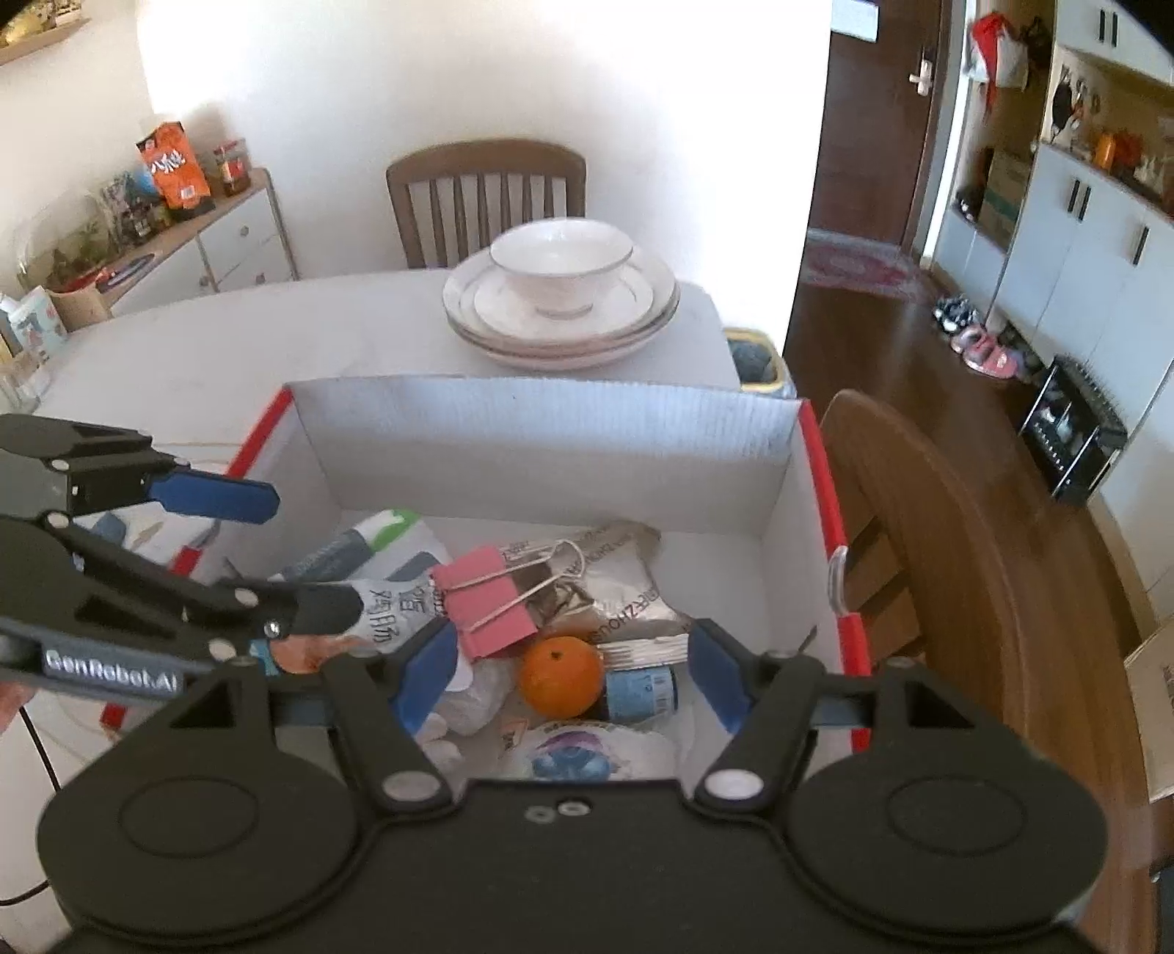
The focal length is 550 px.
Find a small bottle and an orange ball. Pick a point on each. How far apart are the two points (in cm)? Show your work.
Small bottle: pixel (633, 697), depth ~ 23.2 cm
Orange ball: pixel (560, 677), depth ~ 21.9 cm
Difference in the image plane ~ 3.5 cm
Depth difference = 23.2 - 21.9 = 1.3 cm
Total distance = sqrt(difference in the image plane**2 + depth difference**2) = sqrt(3.5**2 + 1.3**2) = 3.7 cm
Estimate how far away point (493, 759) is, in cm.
21.9
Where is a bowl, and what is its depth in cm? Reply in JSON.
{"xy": [560, 263], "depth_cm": 41.4}
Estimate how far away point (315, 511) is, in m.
0.309
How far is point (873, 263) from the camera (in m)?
2.236
